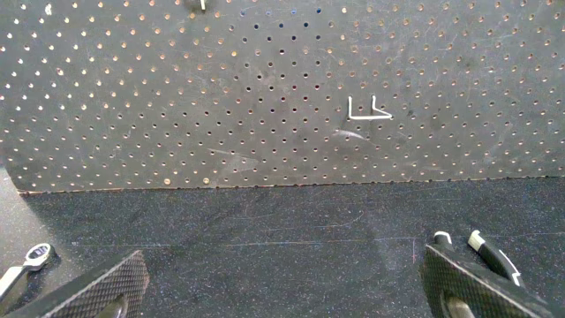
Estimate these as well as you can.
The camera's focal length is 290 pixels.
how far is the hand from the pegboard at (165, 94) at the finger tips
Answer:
About 283 millimeters.
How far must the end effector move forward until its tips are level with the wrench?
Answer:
Around 129 millimeters forward.
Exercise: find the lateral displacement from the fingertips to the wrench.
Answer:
251 millimeters left.
